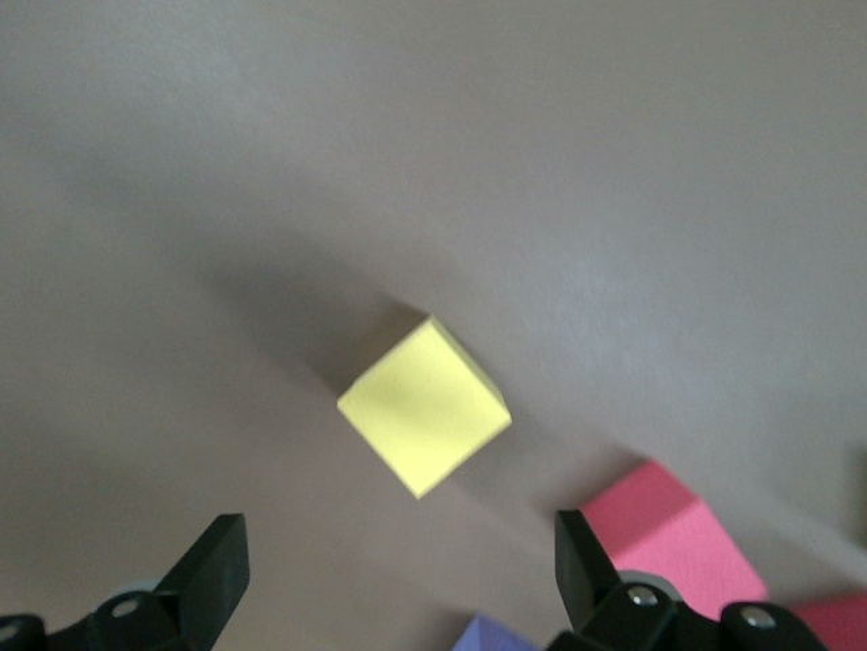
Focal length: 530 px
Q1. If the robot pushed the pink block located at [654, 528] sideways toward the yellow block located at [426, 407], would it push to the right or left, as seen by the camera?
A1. left

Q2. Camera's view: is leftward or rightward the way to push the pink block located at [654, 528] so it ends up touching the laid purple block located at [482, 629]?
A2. leftward

